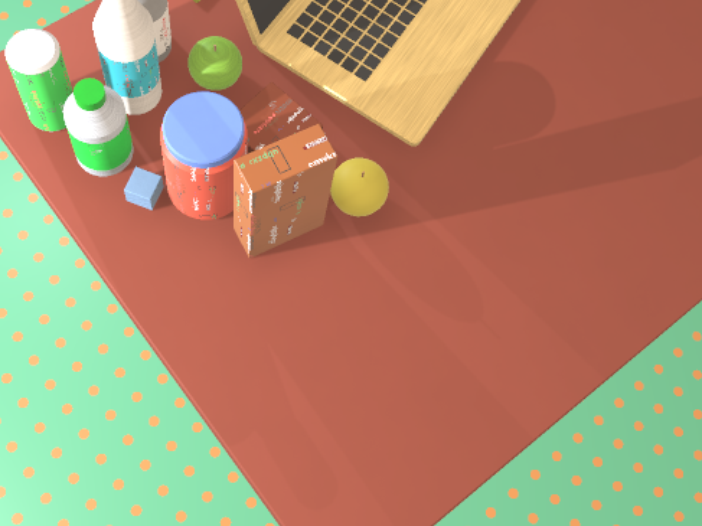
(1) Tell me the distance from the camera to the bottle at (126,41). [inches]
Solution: Approximately 40.1 inches.
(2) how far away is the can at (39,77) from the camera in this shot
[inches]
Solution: It's 40.3 inches away.
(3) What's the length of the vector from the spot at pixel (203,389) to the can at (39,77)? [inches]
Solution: Estimated: 14.0 inches.
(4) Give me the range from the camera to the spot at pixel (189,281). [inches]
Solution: Somewhere near 43.3 inches.
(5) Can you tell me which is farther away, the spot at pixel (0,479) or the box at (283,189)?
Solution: It would be the spot at pixel (0,479).
